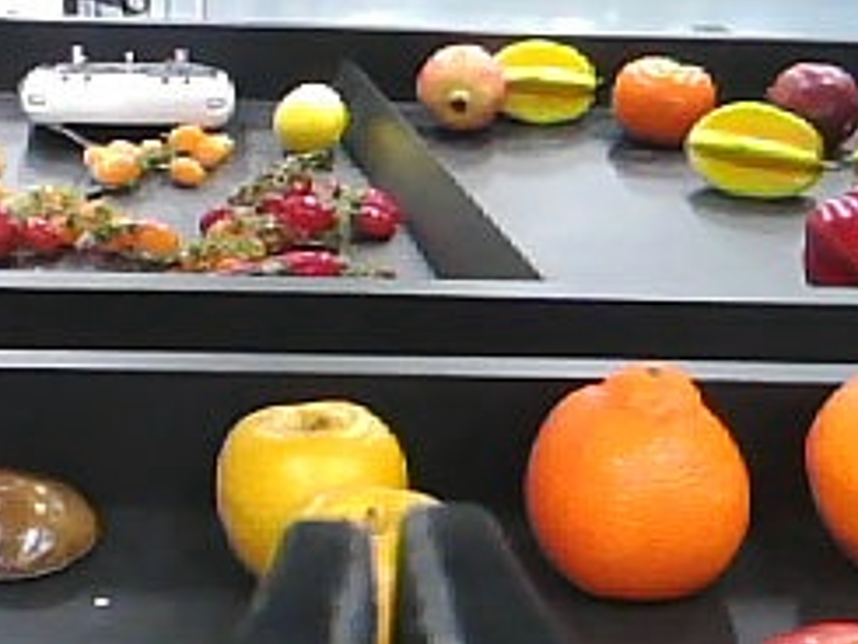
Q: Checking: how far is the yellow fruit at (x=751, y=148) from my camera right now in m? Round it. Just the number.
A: 1.3
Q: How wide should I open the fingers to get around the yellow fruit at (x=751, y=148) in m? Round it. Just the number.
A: 0.1
